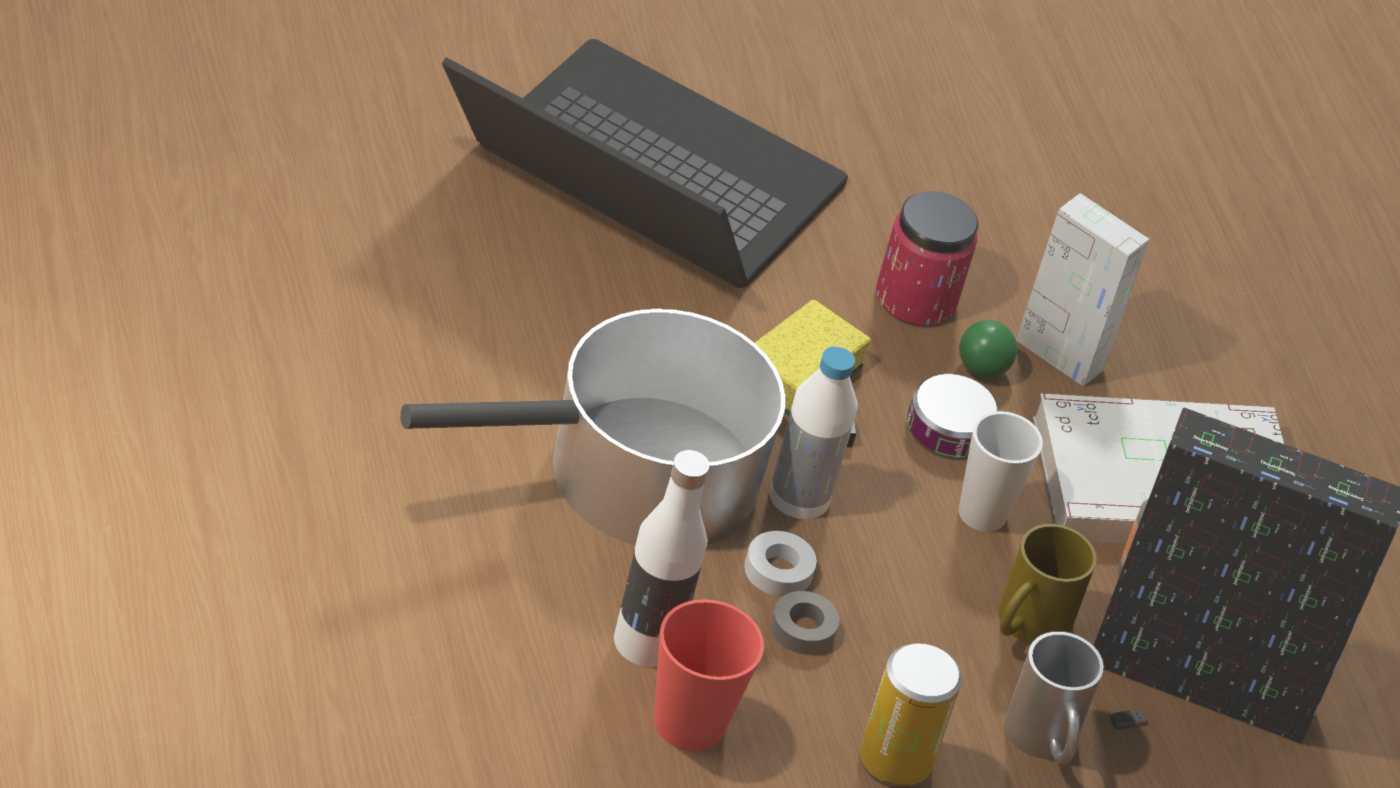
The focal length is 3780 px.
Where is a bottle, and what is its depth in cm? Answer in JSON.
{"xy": [664, 562], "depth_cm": 325.4}
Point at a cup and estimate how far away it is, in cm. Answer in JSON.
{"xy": [997, 468], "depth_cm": 347.0}
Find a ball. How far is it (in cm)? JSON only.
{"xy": [988, 348], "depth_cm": 364.9}
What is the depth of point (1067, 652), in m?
3.348
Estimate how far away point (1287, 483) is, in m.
3.234
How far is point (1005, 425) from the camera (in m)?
3.514
